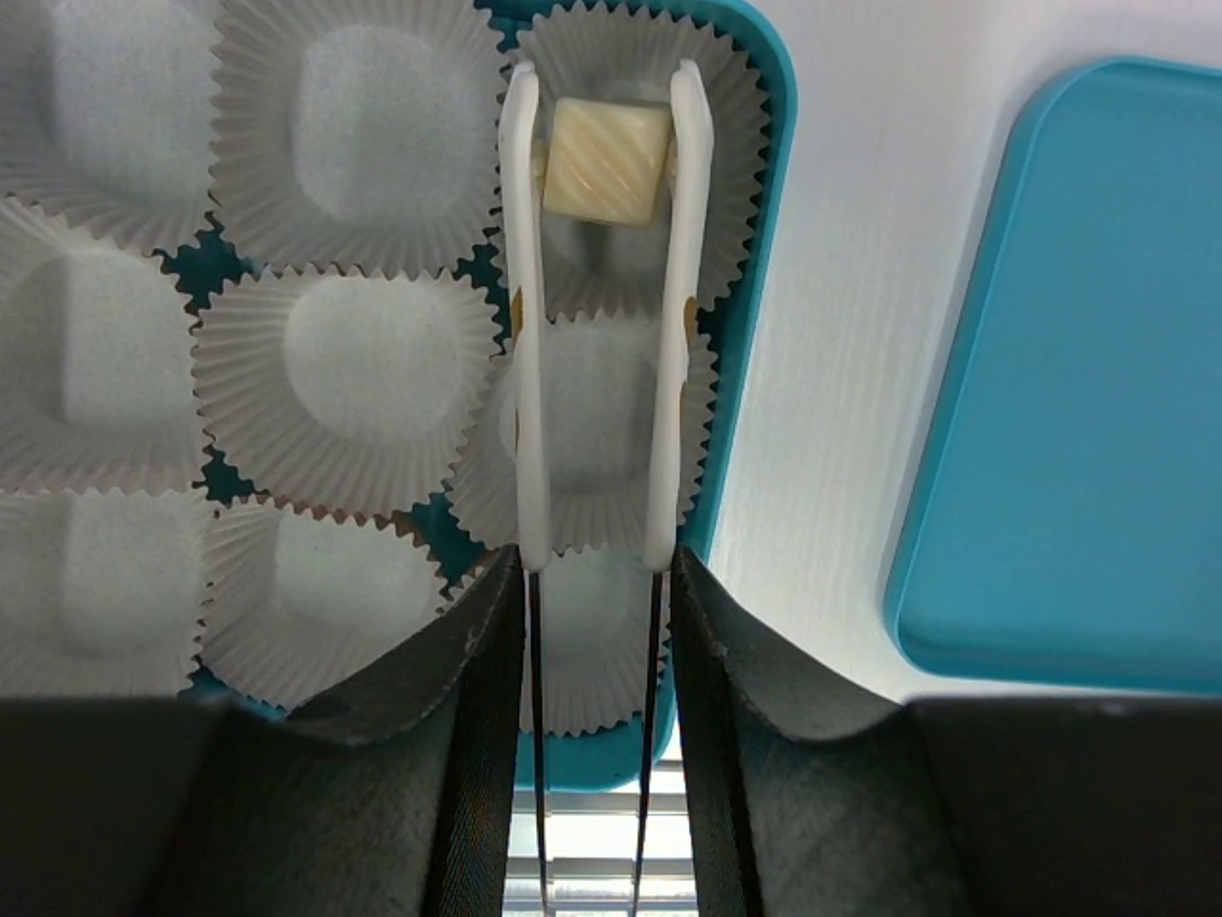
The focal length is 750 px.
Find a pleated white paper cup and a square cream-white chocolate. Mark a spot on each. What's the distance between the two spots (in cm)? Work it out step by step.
Pleated white paper cup: pixel (340, 386), depth ≈ 18.2 cm
Square cream-white chocolate: pixel (608, 148), depth ≈ 14.0 cm
Difference across the image ≈ 7.7 cm
Depth difference = 18.2 − 14.0 = 4.2 cm
Straight-line distance = √(difference across the image² + depth difference²) = √(7.7² + 4.2²) = 8.8 cm
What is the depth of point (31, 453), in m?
0.18
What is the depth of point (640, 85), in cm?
16.9
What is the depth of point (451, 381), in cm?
18.1
